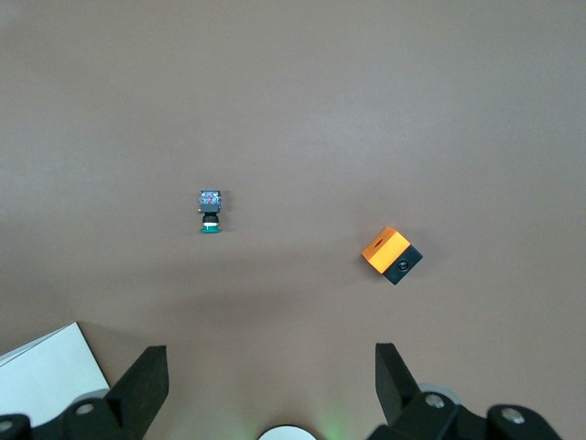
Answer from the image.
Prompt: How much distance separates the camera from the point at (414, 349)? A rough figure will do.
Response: About 70 centimeters.

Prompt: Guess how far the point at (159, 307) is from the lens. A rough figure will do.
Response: About 70 centimeters.

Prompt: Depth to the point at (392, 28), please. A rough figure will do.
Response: About 64 centimeters.

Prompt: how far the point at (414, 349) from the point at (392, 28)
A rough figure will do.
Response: About 61 centimeters.

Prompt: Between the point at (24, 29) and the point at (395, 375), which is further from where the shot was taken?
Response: The point at (24, 29).

